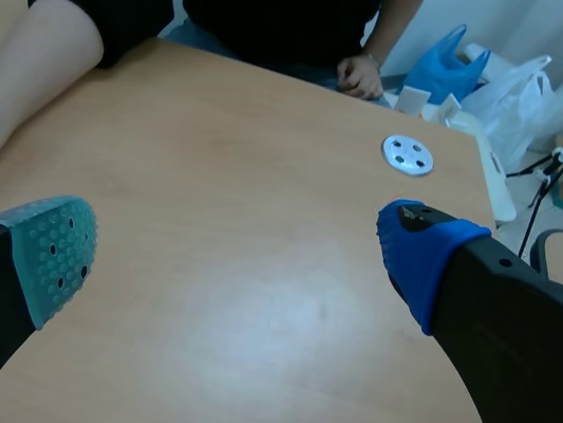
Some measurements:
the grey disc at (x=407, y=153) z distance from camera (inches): 22
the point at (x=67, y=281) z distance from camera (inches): 4
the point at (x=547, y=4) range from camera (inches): 76
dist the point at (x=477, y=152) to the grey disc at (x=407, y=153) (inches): 5
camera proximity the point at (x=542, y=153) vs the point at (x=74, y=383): point at (x=74, y=383)
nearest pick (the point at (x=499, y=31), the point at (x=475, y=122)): point at (x=475, y=122)
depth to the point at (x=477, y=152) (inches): 24
